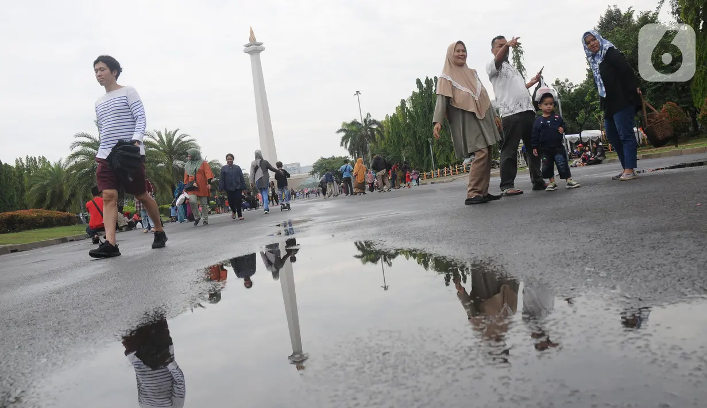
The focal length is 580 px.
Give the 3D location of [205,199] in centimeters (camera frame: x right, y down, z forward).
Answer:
(-347, -11, 1369)

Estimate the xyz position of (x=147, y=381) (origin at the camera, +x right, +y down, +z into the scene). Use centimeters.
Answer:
(-65, 56, 184)

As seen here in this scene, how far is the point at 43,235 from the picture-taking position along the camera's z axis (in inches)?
806

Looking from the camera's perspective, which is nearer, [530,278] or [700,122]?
[530,278]

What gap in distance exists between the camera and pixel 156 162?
140 ft

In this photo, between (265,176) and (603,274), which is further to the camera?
(265,176)

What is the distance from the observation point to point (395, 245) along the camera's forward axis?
4340 millimetres

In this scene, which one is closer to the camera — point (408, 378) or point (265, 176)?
point (408, 378)

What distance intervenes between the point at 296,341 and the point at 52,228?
28889 mm

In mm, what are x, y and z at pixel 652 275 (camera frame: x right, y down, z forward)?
(1178, 281, 2293)

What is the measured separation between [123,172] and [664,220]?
5.45 meters

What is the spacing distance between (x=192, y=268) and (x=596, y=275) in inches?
128

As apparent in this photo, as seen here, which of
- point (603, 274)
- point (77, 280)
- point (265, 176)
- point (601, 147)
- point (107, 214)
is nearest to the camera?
point (603, 274)

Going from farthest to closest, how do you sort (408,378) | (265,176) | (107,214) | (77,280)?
(265,176), (107,214), (77,280), (408,378)

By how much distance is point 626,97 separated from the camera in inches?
285

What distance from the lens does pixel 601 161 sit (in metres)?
20.8

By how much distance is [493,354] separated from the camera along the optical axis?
5.29 feet

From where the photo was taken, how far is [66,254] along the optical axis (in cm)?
944

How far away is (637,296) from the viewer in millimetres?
2012

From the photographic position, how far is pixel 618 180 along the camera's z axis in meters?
7.68

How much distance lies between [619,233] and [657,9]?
34.8 meters

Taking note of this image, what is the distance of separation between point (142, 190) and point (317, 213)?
527 cm

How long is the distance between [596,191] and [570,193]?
0.32 metres
